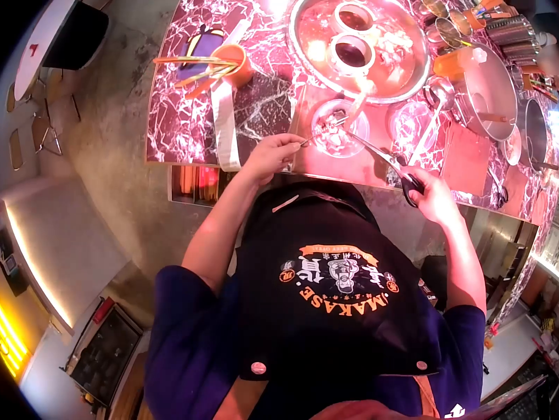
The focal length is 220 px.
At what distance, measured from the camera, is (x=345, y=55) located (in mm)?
489

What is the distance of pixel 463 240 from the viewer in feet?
0.91

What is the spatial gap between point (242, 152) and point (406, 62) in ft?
1.95

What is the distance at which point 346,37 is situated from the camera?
459mm

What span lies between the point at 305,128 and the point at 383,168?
0.795 feet

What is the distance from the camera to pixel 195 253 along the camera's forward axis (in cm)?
37.1

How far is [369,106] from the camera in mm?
491

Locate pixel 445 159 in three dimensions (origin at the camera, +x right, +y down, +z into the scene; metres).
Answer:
(0.531, -0.169, 0.525)

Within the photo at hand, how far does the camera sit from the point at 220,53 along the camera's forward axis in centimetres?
36.8

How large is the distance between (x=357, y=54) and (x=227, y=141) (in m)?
0.46

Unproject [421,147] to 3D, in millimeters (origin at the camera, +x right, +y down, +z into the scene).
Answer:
(415, -188, 513)

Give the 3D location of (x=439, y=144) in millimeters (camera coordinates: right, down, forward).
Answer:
(499, -212, 514)

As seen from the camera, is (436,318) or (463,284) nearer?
(436,318)

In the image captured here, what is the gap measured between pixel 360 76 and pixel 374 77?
8.9cm

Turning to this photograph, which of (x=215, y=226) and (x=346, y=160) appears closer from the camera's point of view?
(x=215, y=226)

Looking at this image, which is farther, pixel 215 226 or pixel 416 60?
pixel 416 60

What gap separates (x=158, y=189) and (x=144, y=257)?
0.58 m

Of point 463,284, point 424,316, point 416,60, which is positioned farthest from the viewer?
point 416,60

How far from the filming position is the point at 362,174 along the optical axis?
1.803 ft

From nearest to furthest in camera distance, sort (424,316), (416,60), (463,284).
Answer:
(424,316)
(463,284)
(416,60)

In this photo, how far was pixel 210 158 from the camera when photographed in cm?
55.1

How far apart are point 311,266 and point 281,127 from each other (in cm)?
38.1

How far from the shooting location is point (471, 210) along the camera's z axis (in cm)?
138.4
